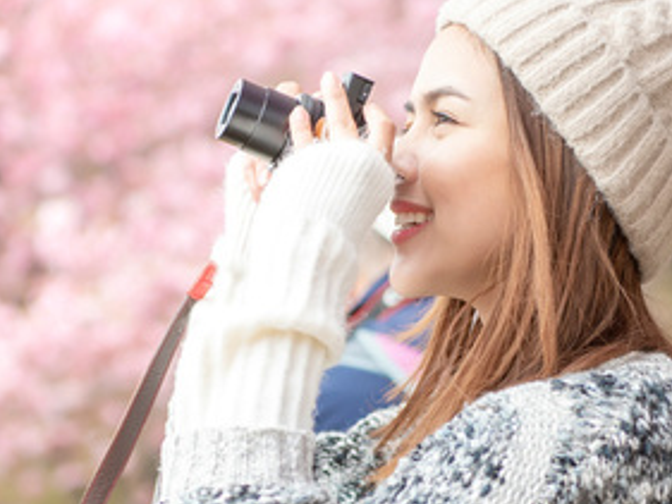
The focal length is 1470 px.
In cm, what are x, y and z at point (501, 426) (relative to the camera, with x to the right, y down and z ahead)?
(14, 15, 129)

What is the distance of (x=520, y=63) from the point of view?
4.94 feet

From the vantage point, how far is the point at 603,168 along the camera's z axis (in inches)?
58.9

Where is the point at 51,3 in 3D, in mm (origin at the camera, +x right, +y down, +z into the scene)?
(-1236, -1083, 6338)

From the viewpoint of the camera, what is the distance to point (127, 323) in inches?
235

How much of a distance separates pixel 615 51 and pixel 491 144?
15 centimetres

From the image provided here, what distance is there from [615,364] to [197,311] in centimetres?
40

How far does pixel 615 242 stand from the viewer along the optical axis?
1566mm

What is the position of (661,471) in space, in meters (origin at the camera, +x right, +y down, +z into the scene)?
(0.28, 0.19, 1.31)

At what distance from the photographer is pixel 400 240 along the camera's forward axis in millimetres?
1580

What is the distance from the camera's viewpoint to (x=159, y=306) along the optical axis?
6170 mm

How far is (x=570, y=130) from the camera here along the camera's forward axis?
4.90ft

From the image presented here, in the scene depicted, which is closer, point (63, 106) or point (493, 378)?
point (493, 378)

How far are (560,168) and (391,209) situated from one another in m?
0.19

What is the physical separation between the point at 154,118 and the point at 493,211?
550 centimetres

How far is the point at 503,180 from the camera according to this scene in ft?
4.96

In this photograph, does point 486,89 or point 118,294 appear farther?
point 118,294

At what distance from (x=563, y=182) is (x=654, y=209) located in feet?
0.33

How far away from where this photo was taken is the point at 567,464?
1257 millimetres

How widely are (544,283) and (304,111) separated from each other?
0.97 ft

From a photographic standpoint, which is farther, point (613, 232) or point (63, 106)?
point (63, 106)
